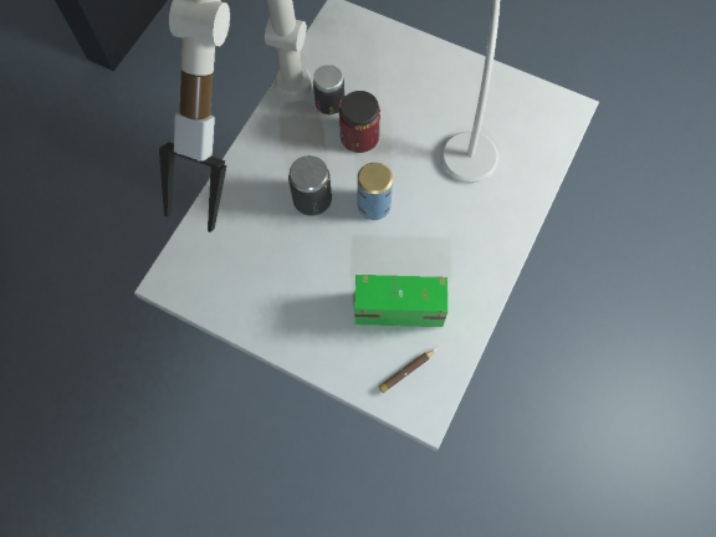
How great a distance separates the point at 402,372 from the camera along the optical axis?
52.64 inches

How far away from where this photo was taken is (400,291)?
130.8 centimetres

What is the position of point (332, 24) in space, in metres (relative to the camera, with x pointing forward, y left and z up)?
(1.637, 0.056, 0.541)

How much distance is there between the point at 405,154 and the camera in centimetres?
151.6

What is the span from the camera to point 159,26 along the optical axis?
8.826ft

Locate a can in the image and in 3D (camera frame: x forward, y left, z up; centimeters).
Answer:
[374, 190], at (135.0, -3.1, 14.1)

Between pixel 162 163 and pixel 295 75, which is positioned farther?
pixel 295 75

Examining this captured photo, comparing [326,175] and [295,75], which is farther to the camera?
[295,75]

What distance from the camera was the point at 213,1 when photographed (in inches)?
38.60

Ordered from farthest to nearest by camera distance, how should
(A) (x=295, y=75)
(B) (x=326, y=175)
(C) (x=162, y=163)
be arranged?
1. (A) (x=295, y=75)
2. (B) (x=326, y=175)
3. (C) (x=162, y=163)

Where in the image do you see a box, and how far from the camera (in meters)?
[400,300], 1.302 meters

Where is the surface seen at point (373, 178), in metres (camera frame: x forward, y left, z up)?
(1.359, -0.029, 0.165)

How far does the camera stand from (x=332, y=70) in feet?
4.851

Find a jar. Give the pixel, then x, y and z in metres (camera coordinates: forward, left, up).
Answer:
(328, 88), at (1.464, 0.057, 0.355)

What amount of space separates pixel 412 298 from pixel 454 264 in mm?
166

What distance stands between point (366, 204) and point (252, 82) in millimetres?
1364

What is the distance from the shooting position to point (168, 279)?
4.665 feet

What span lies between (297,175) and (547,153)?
520 millimetres

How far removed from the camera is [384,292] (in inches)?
51.48

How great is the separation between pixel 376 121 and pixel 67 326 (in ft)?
4.391
